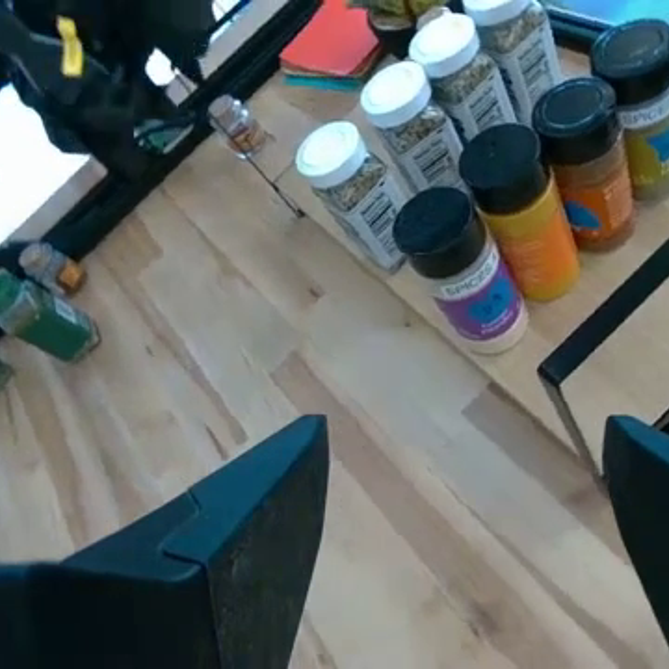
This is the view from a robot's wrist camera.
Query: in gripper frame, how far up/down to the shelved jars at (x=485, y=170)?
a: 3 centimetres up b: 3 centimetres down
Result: a
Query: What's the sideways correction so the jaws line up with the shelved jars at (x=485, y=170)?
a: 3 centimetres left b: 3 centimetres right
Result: b
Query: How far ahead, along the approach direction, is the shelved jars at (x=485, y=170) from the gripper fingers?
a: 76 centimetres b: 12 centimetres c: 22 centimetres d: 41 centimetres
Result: c
